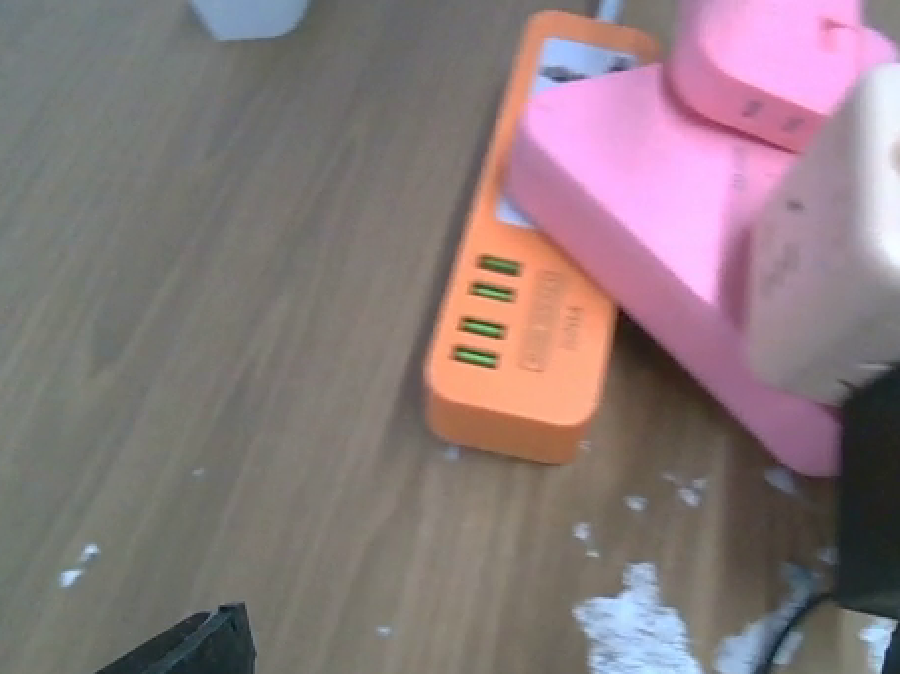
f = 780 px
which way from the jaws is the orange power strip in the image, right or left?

left

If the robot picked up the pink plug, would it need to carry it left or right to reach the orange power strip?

left

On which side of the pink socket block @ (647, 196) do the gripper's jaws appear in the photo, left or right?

left

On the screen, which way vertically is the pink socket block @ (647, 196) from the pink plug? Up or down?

down

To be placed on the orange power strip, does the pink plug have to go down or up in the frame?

down

